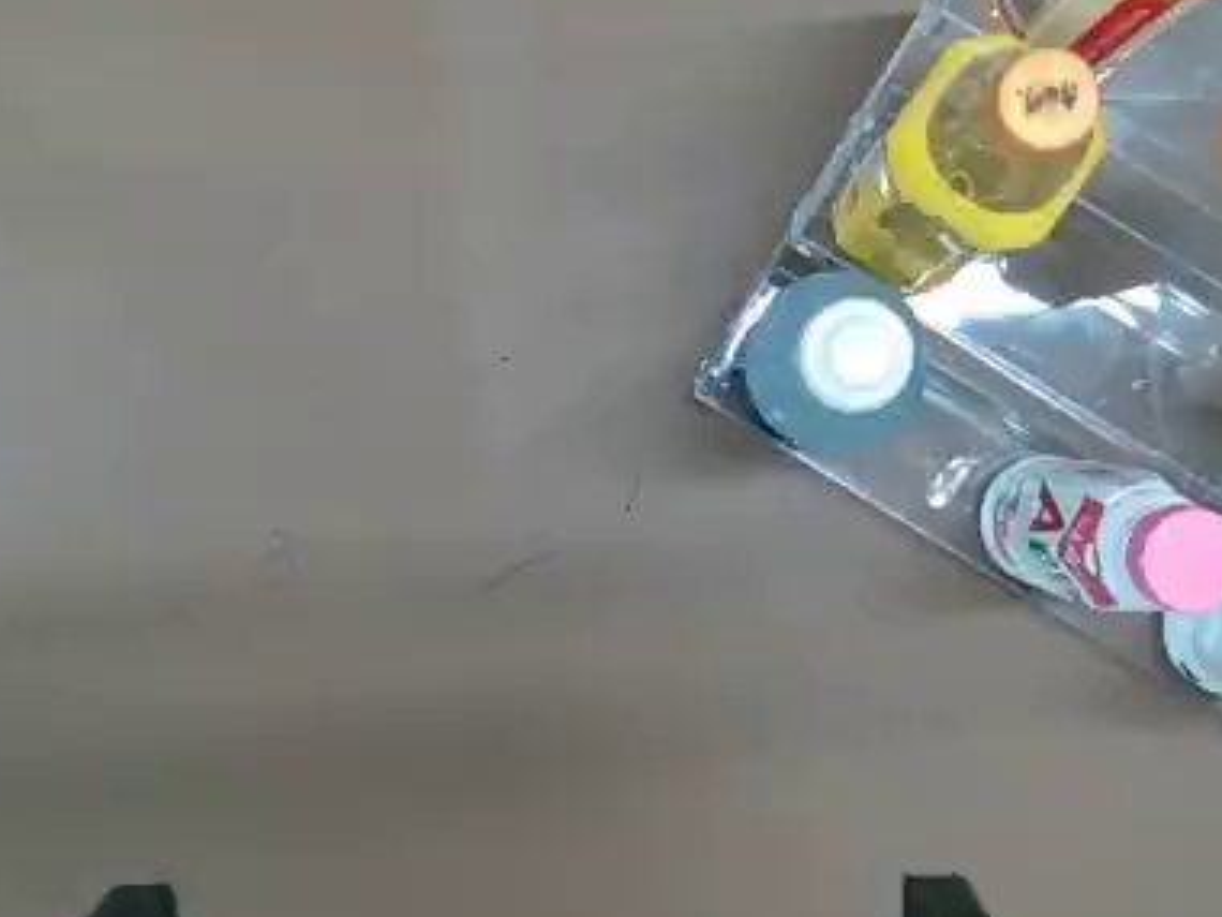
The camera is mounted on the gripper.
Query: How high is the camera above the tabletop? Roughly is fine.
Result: 66 cm.
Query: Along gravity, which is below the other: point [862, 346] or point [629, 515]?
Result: Point [629, 515].
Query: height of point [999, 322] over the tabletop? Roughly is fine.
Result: 3 cm.
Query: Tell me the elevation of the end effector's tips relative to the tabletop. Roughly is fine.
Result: 50 cm.
